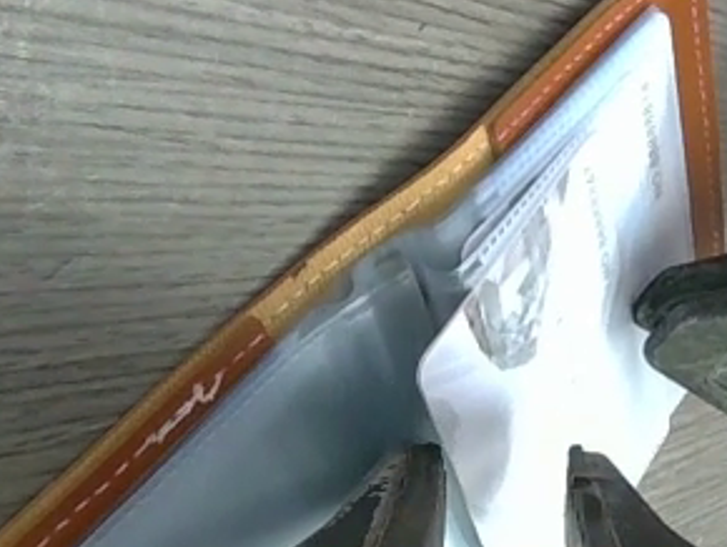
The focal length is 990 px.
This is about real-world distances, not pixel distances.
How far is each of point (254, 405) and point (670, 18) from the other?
96 millimetres

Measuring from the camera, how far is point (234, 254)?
0.416 ft

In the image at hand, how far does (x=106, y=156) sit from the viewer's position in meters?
0.112

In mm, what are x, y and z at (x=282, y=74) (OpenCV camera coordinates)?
(-9, -24, 124)

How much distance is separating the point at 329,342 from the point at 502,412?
0.115 feet

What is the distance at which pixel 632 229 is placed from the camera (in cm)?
17.1

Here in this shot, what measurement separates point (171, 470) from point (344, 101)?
0.171ft

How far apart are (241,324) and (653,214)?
0.277 ft

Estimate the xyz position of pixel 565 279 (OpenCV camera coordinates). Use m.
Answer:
(0.033, 0.001, 0.160)

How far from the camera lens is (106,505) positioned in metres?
0.122

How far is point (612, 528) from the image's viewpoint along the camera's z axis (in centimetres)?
10.1

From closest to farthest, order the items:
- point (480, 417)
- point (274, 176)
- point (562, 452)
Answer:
point (274, 176)
point (480, 417)
point (562, 452)

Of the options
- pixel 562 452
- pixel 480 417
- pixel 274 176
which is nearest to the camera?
pixel 274 176

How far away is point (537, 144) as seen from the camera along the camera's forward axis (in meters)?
0.147

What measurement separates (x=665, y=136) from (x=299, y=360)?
8.0 cm

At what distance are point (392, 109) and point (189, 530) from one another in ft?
0.206

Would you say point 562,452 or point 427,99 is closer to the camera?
point 427,99

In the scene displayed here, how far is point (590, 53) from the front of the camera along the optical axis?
0.154 metres

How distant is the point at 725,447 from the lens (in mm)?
259

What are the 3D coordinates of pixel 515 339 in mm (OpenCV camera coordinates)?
(24, 10, 154)

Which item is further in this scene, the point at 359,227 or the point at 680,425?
the point at 680,425

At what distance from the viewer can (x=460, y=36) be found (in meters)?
0.143

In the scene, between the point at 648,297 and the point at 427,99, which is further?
the point at 648,297
